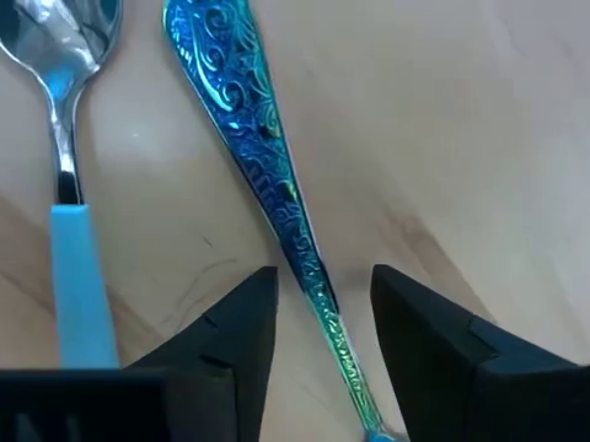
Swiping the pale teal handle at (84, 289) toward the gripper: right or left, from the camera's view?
right
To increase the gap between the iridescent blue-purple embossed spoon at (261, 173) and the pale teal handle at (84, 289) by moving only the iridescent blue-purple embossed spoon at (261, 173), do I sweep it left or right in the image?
right
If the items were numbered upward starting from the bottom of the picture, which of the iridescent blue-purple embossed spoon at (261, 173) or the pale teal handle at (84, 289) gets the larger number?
the iridescent blue-purple embossed spoon
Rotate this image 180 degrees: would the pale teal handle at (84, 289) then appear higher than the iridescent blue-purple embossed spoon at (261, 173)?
yes
